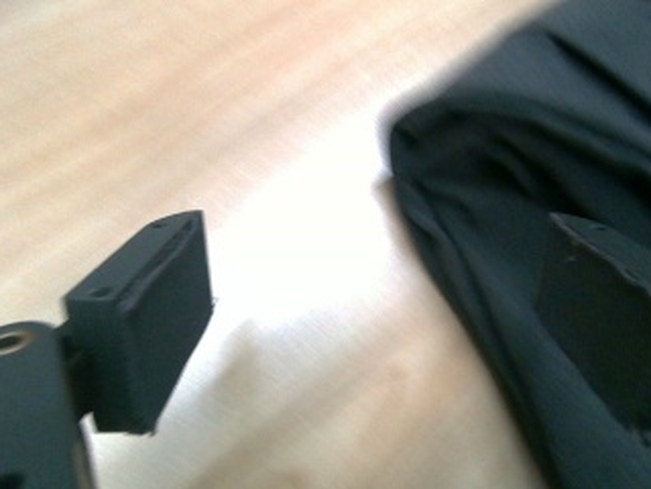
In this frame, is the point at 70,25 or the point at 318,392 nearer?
the point at 318,392

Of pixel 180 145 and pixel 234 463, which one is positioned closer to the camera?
pixel 234 463

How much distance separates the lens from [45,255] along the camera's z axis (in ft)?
0.483

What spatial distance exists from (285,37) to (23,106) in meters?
0.102

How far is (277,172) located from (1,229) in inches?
3.66

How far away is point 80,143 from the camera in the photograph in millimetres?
162

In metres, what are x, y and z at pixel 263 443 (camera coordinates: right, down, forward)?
(-0.018, 0.058, 0.129)

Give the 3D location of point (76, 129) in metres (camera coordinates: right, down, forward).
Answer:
(-0.091, -0.042, 0.164)

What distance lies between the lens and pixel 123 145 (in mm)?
163

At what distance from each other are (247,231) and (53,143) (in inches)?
3.05

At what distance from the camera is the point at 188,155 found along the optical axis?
0.163 metres

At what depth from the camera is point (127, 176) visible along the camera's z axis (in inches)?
6.25

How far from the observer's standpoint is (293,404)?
13.4 centimetres

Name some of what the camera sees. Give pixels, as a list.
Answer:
- cloth (629, 123)

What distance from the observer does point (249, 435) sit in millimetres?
130

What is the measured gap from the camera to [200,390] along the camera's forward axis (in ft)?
0.440
